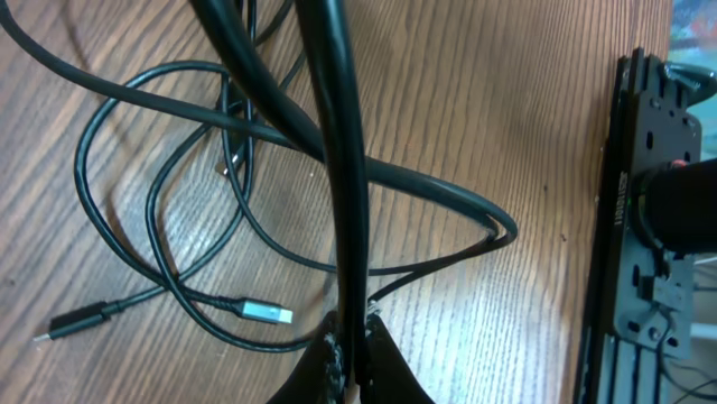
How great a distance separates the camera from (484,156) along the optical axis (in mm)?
274

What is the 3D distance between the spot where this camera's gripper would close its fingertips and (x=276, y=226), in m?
0.14

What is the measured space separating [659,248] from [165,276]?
1.059ft

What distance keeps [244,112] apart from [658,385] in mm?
336

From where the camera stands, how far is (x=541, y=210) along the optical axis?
28.0 cm

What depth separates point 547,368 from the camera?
256mm

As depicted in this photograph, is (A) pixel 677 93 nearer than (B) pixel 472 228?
No

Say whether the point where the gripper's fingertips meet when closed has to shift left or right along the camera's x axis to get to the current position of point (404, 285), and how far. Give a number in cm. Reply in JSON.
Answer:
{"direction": "right", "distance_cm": 3.0}

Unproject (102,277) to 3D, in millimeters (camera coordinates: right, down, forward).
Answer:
(-136, 40, 191)

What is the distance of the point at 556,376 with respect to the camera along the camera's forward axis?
0.26 meters

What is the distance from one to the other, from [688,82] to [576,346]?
25.4 cm

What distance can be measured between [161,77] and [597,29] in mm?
372

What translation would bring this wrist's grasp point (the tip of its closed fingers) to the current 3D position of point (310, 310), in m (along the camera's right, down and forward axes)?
(-0.028, 0.031, 0.123)

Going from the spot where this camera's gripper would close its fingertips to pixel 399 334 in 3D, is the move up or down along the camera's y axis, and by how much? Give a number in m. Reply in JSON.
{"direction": "down", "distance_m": 0.050}

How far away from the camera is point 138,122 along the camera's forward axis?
0.21 meters

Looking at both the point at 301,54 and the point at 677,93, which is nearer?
the point at 301,54

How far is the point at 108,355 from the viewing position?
0.18m

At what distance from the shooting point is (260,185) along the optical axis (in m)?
0.22

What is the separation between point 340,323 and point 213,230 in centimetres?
15.5

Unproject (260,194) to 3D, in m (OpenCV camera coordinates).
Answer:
(-0.060, -0.005, 0.222)

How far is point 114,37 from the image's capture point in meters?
0.21

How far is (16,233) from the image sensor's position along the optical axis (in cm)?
18.4

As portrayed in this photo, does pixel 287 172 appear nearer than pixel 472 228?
Yes

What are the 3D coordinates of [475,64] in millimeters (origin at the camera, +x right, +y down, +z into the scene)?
(92, -109, 288)

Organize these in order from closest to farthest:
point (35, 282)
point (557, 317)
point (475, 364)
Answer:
point (35, 282)
point (475, 364)
point (557, 317)

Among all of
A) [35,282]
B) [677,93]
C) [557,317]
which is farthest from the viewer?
[677,93]
